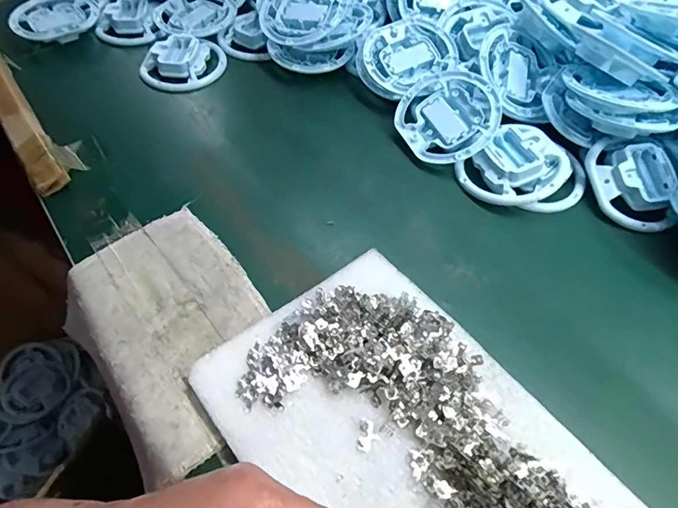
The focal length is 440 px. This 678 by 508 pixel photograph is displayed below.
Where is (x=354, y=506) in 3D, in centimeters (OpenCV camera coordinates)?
(0.9, 16.1, 28.7)

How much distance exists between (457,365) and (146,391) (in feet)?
0.75

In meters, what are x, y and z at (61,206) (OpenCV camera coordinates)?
(-0.279, -0.048, 0.437)

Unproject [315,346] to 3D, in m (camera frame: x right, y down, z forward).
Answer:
(-0.018, 0.068, 0.325)

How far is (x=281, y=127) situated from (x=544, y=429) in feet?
1.33

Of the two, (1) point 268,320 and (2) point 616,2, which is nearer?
(1) point 268,320

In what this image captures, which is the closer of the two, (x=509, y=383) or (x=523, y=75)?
(x=509, y=383)

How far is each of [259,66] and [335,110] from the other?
0.13m

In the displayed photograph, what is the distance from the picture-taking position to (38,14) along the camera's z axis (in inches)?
24.85

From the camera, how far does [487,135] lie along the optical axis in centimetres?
44.9

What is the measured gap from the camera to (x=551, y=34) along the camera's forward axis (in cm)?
49.0

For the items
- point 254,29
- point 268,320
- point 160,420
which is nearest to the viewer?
point 160,420

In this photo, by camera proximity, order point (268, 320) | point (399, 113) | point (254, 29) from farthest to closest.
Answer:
1. point (254, 29)
2. point (399, 113)
3. point (268, 320)

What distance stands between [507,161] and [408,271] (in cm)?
15.2

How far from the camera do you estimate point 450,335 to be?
344mm

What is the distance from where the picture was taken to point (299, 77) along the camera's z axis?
1.822ft

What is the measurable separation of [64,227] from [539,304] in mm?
441

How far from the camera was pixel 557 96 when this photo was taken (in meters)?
0.48

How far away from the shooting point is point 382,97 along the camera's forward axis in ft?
1.71

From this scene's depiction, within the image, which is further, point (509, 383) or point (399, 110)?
point (399, 110)

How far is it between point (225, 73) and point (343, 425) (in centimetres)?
45.4

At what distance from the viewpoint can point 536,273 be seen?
0.40 metres

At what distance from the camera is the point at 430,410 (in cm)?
31.2
